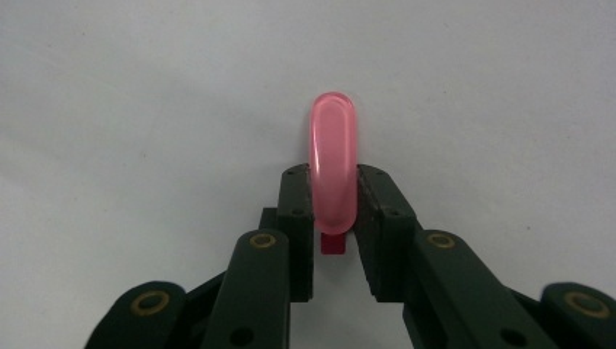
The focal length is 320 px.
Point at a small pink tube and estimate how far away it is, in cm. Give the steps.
Pixel: (331, 114)
Endpoints: (310, 164), (356, 164)
Size in pixels = 356 − 310 = 46 px
Real size ≈ 1.3 cm
Distance = focal length × real size / size in pixels = 320 × 1.3 / 46 = 9.0 cm
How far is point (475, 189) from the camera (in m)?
0.108
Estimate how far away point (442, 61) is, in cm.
10.4
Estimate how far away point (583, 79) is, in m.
0.102
